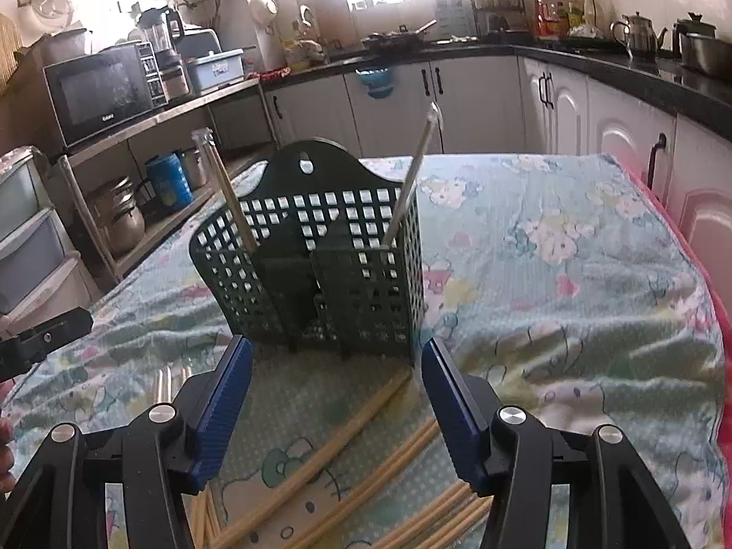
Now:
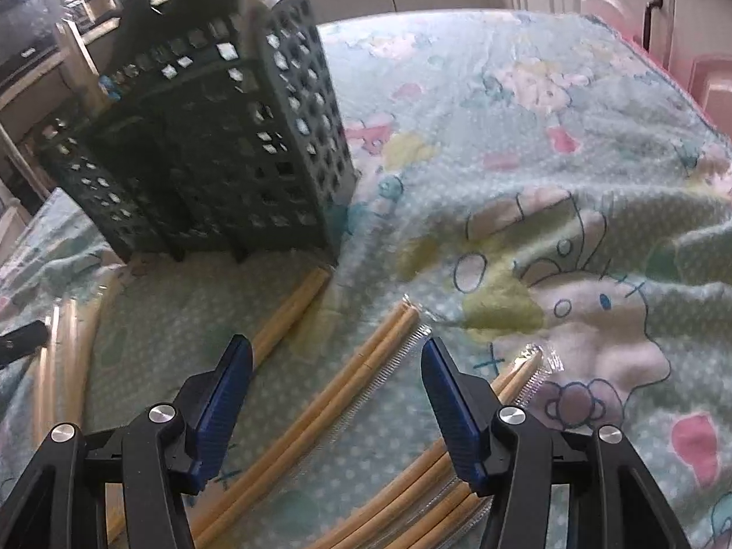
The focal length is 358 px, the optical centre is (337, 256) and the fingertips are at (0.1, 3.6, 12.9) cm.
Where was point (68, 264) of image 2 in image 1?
[182, 338]
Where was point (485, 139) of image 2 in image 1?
[512, 286]
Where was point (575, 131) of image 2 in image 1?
[576, 278]
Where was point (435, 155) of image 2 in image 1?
[478, 298]
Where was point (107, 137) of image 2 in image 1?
[269, 263]
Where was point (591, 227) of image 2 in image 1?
[572, 348]
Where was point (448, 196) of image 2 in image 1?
[486, 327]
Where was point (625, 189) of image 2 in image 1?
[600, 322]
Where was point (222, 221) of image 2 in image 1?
[339, 332]
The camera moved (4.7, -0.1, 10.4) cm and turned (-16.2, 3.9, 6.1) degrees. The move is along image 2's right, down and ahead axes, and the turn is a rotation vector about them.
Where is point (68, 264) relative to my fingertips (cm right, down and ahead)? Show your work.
Match in image 1: (182, 338)
Lens distortion: too large to triangulate
Depth by eye ~ 24.3 cm
Right of the camera ~ -23.0 cm
Down from the camera ~ 0.7 cm
From the fingertips = (right, down, depth) - fingertips = (-23.0, 0.7, 24.3) - (0.1, 3.6, 12.9) = (-23.1, -2.9, 11.4) cm
Is that point where the fingertips would close? no
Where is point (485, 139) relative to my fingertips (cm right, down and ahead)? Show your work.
Match in image 1: (512, 286)
Lens distortion: too large to triangulate
Depth by eye ~ 21.1 cm
Right of the camera ~ 9.7 cm
Down from the camera ~ -7.6 cm
From the fingertips = (right, down, depth) - fingertips = (9.7, -7.6, 21.1) - (0.1, 3.6, 12.9) = (9.6, -11.2, 8.2) cm
Is that point where the fingertips would close? no
